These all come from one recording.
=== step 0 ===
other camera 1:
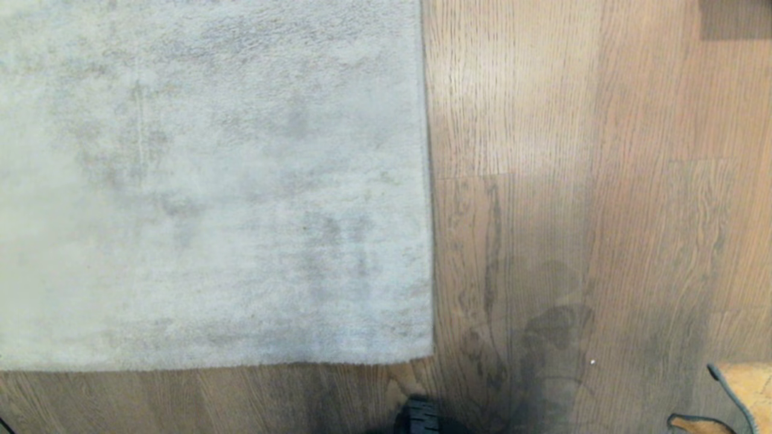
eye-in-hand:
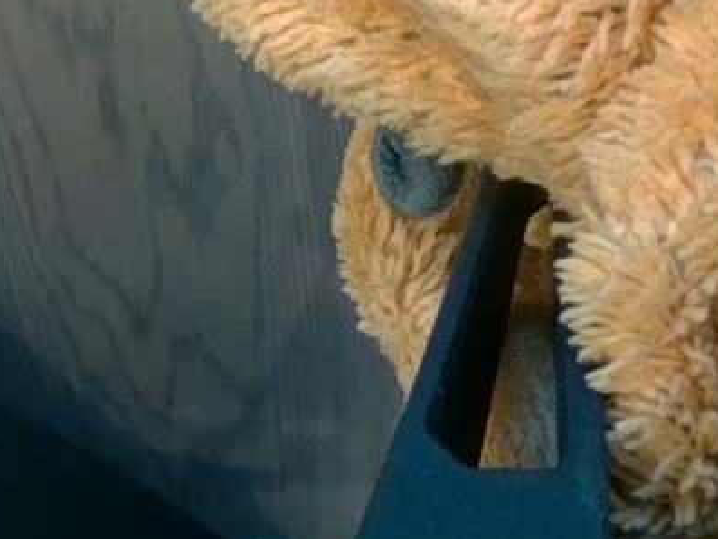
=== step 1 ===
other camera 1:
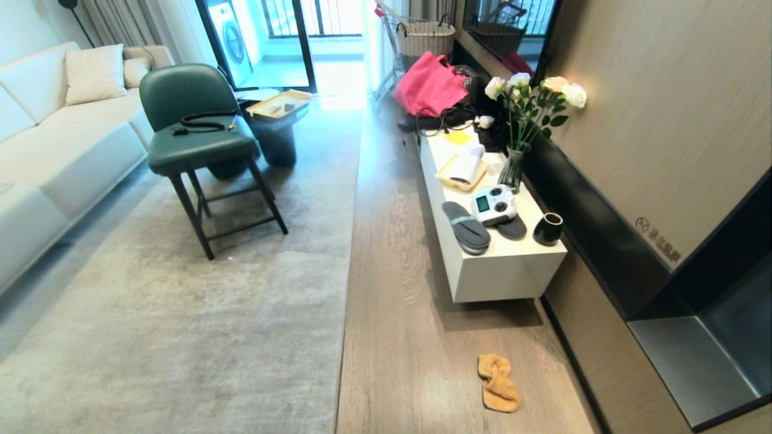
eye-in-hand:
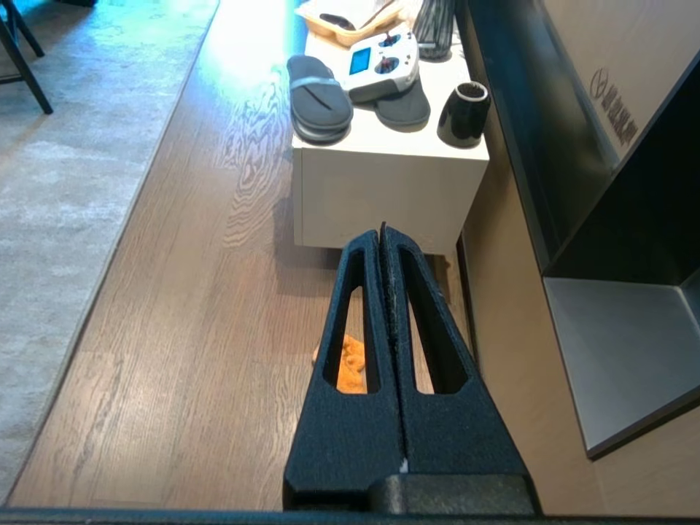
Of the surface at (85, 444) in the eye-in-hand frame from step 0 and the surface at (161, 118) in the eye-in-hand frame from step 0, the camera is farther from the surface at (85, 444) in the eye-in-hand frame from step 0.
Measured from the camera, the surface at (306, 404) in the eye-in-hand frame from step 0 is 0.55 m away.
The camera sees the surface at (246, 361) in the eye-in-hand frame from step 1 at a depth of 1.04 m.
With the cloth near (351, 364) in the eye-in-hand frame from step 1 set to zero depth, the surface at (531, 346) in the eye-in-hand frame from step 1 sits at -0.26 m.
